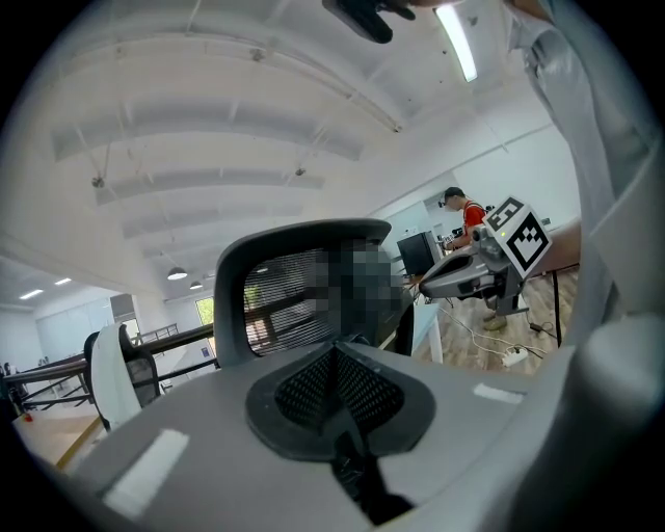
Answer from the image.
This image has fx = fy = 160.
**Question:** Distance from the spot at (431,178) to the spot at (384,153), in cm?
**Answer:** 123.2

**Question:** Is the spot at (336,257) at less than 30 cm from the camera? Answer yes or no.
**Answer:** Yes.

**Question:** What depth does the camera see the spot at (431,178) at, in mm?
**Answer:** 2521

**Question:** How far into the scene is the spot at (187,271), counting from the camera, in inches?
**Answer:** 171.5

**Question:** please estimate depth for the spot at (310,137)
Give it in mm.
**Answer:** 2591

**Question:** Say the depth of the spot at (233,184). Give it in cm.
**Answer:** 298.4

